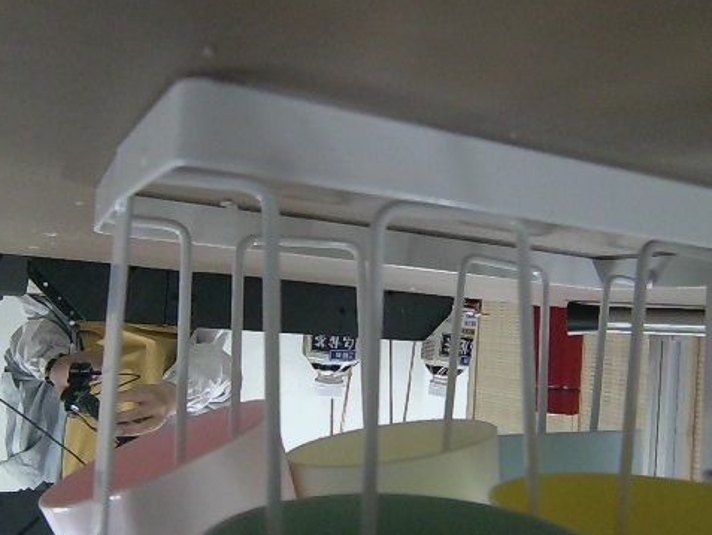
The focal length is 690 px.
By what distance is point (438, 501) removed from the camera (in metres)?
0.153

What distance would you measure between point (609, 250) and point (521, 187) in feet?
0.548

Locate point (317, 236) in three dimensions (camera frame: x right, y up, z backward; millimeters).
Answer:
(-14, 11, -254)

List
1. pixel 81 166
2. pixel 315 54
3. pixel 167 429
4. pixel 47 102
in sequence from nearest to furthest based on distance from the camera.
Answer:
pixel 315 54 < pixel 47 102 < pixel 81 166 < pixel 167 429

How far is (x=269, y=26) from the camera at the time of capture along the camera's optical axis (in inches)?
3.60

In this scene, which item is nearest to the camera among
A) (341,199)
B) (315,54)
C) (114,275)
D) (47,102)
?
(315,54)

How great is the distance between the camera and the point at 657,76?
0.331 feet

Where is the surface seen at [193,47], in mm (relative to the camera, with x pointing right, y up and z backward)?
(-23, 31, -100)

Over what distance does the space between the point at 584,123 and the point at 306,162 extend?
0.161 feet

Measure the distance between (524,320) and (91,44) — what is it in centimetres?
11.7

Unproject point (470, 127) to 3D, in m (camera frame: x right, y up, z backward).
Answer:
(0.021, 0.026, -0.131)

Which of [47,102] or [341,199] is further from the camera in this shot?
[341,199]

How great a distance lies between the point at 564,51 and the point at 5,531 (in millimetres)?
1175

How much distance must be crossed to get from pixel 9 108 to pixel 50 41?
0.139 ft

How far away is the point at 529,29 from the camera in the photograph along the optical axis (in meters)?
0.088

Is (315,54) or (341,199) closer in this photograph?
(315,54)

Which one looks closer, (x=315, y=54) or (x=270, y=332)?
(x=315, y=54)

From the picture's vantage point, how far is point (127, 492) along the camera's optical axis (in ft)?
0.592

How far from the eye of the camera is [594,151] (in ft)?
0.464

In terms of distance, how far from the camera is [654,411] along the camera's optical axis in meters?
0.823

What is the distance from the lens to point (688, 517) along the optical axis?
17.8 cm

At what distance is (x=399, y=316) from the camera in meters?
0.673
